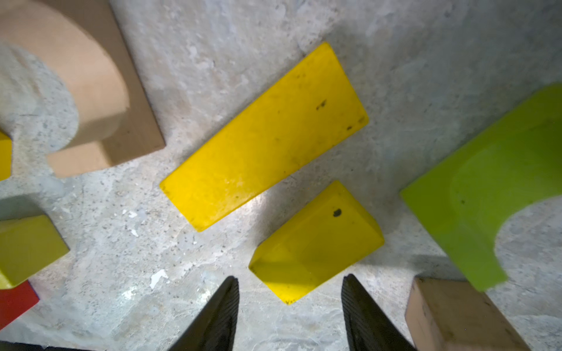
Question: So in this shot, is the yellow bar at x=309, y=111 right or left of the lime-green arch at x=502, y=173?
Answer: Left.

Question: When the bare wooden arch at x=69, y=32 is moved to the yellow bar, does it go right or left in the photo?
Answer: Right.

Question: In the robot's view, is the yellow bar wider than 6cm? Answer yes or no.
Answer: No.

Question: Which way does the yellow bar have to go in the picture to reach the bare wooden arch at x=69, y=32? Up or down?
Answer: Up.

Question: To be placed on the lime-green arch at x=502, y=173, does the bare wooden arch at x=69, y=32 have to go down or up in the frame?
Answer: Down.

